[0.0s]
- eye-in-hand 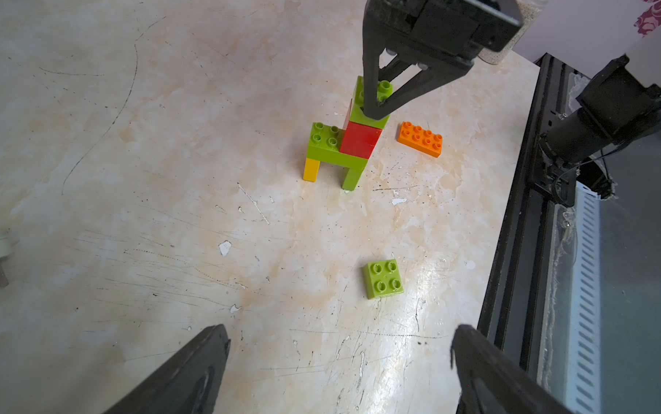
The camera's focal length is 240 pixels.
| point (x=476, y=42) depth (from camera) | 11.2 cm |
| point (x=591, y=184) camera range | 37.6 cm |
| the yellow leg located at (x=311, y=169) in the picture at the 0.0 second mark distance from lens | 27.6 cm |
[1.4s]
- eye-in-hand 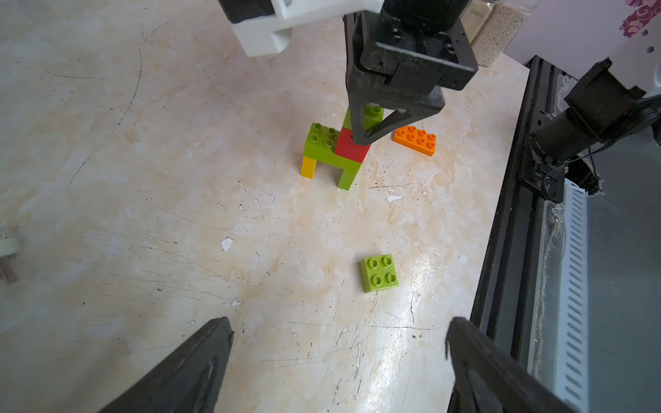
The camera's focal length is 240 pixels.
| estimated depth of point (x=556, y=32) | 51.0 cm |
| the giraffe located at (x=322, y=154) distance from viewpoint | 24.7 cm |
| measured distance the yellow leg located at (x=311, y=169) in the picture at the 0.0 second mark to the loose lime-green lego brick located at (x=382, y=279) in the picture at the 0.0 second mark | 13.3 cm |
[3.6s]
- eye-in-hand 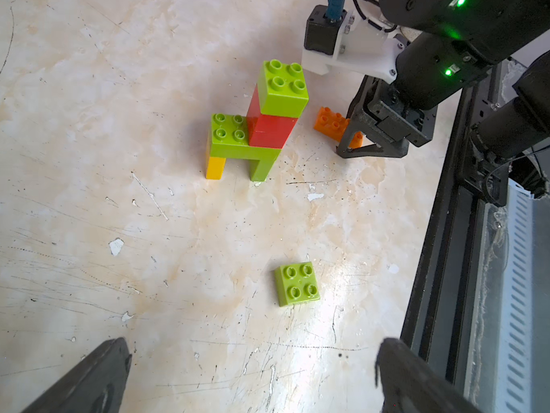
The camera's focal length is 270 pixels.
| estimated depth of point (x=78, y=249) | 20.8 cm |
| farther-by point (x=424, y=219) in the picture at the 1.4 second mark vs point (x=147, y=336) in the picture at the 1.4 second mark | 9.8 cm |
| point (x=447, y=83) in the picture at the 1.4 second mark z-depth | 13.0 cm |
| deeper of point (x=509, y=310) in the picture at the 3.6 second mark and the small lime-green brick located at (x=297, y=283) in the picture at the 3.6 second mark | Point (x=509, y=310) in the picture at the 3.6 second mark |
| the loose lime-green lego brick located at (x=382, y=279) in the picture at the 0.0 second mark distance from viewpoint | 24.1 cm |
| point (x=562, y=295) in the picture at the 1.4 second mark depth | 28.9 cm |
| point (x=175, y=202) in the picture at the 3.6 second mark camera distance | 25.2 cm |
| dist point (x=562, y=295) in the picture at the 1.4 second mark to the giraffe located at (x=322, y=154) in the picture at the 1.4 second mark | 33.7 cm |
